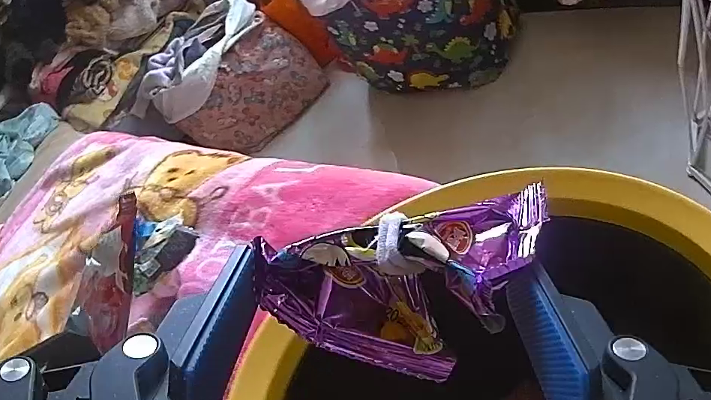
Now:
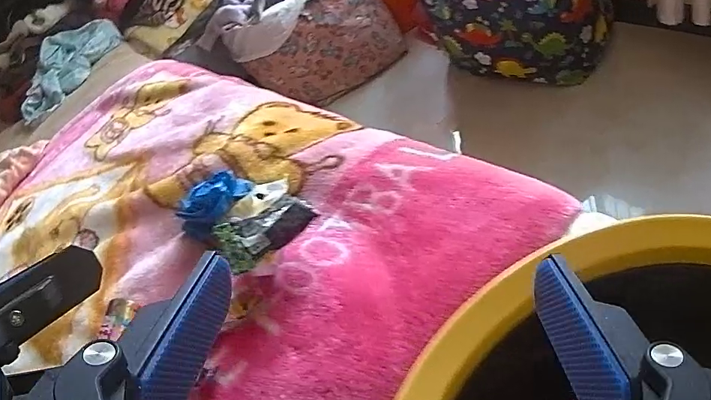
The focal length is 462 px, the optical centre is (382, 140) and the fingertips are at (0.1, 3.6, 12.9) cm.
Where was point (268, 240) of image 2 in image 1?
[159, 263]
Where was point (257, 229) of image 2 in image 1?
[150, 255]
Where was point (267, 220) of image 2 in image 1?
[158, 247]
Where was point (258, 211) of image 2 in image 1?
[155, 242]
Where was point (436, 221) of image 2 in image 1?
[300, 225]
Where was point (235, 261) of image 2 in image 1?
[136, 285]
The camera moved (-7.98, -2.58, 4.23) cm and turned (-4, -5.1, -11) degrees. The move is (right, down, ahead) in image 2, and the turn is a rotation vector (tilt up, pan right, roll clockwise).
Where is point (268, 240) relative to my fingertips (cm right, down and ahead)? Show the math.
Same point in image 1: (159, 263)
Lens distortion: too large to triangulate
Depth ≈ 29.6 cm
Right of the camera ≈ -7.6 cm
Down from the camera ≈ 6.7 cm
From the fingertips = (right, down, depth) - fingertips = (-7.6, 6.7, 29.6) - (0.1, 3.6, 12.9) = (-7.7, 3.1, 16.7) cm
Between the fingers? no
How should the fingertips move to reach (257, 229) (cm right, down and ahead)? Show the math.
Same point in image 1: (150, 255)
Lens distortion: too large to triangulate
Depth ≈ 30.2 cm
Right of the camera ≈ -8.5 cm
Down from the camera ≈ 6.0 cm
From the fingertips = (right, down, depth) - fingertips = (-8.5, 6.0, 30.2) - (0.1, 3.6, 12.9) = (-8.6, 2.4, 17.3) cm
Between the fingers? no
